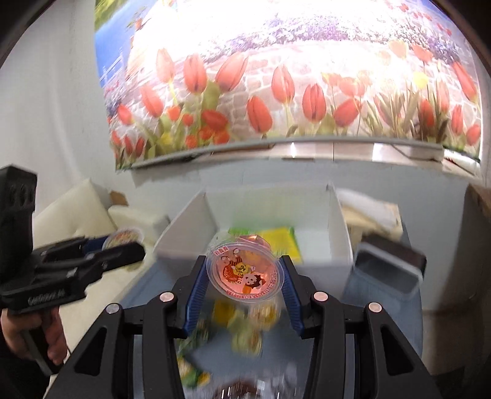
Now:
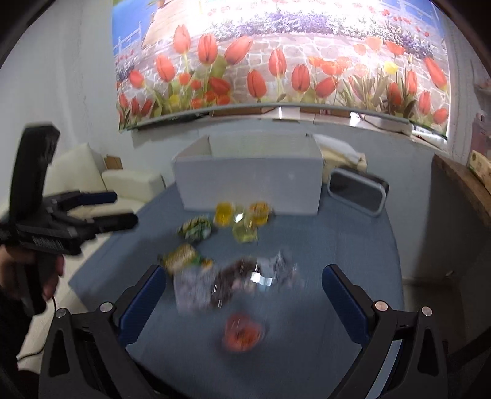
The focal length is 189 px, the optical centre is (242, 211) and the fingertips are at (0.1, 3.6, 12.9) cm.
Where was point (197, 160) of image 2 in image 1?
[183, 256]
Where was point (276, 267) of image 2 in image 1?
[278, 391]
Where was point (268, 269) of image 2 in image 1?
[269, 394]
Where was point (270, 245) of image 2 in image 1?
[275, 358]
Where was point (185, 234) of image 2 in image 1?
[179, 346]
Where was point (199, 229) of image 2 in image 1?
[193, 338]
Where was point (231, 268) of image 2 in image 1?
[229, 388]
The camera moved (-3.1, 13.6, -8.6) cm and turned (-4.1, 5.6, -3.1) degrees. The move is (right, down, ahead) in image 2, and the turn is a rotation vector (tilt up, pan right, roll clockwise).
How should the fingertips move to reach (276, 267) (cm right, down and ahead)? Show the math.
Same point in image 1: (278, 391)
Lens distortion: too large to triangulate
Depth ≈ 25.7 cm
Right of the camera ≈ 4.9 cm
Down from the camera ≈ 7.9 cm
Offset = (right, down, depth) − fingertips = (4.9, 7.9, 25.7) − (0.1, 3.6, 12.9) = (4.8, 4.3, 12.8) cm
Would the fingertips close on that exact spot? no
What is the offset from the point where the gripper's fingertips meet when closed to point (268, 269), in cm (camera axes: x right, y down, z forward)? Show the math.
Same point in image 1: (269, 394)
Lens distortion: too large to triangulate
Depth ≈ 25.3 cm
Right of the camera ≈ 3.7 cm
Down from the camera ≈ 8.0 cm
Offset = (right, down, depth) − fingertips = (3.7, 8.0, 25.3) − (0.1, 3.6, 12.9) = (3.6, 4.4, 12.4) cm
Would the fingertips close on that exact spot? no
